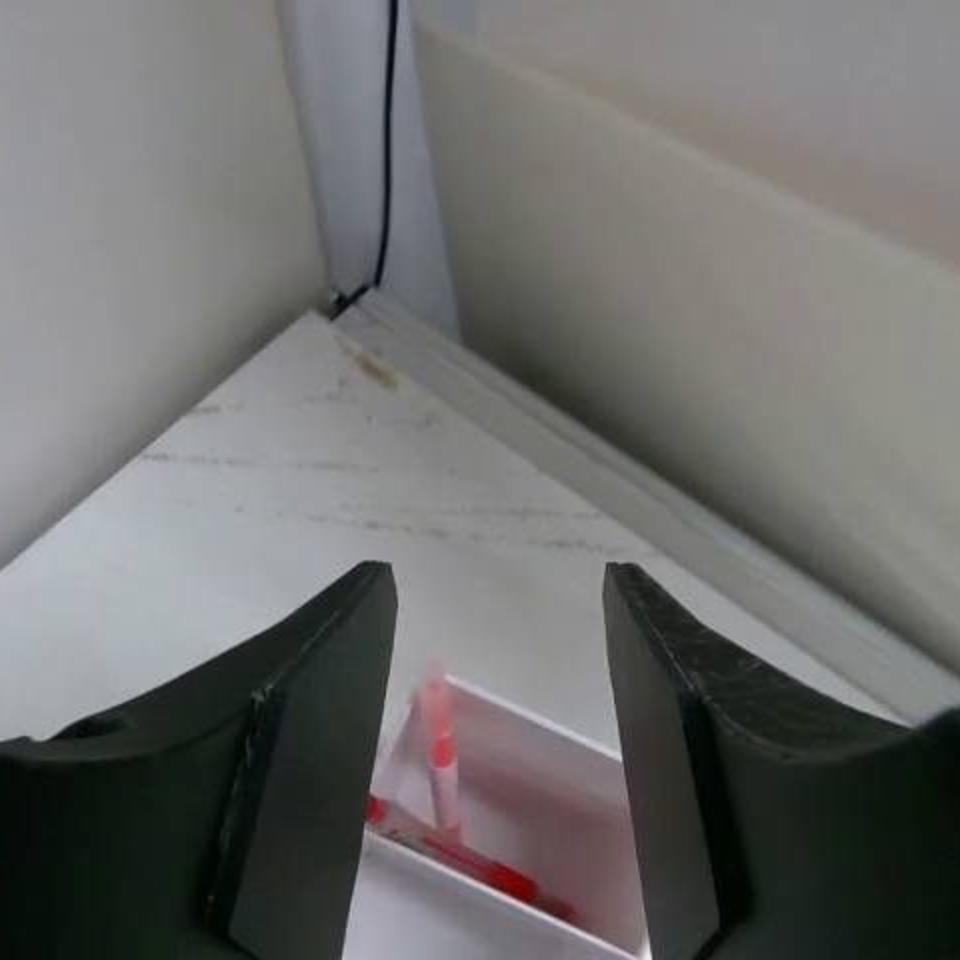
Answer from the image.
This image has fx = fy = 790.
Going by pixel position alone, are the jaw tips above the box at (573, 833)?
Yes.

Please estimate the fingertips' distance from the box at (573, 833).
0.201 metres.

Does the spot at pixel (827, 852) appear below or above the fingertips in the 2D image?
Below.

